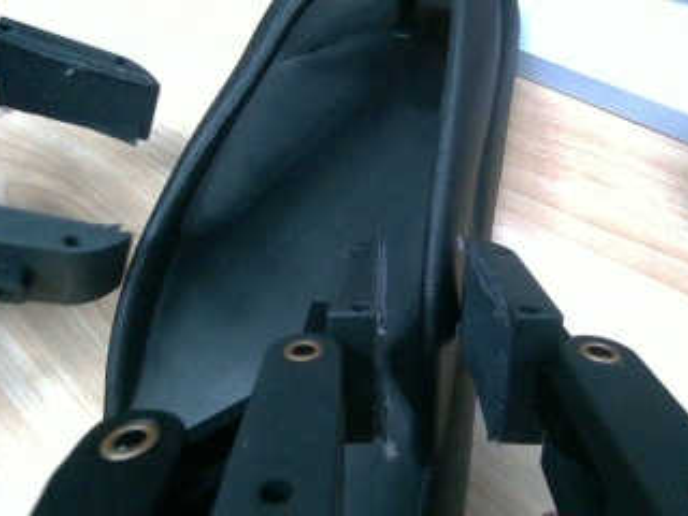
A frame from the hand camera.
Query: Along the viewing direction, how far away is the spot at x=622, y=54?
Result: 18.6 cm
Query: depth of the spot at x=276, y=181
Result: 17.9 cm
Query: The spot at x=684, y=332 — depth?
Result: 13.5 cm
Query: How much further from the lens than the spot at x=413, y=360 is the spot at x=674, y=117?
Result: 6.1 cm
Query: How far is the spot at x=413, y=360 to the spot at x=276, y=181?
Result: 9.8 cm
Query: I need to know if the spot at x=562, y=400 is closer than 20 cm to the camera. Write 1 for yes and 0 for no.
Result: 1
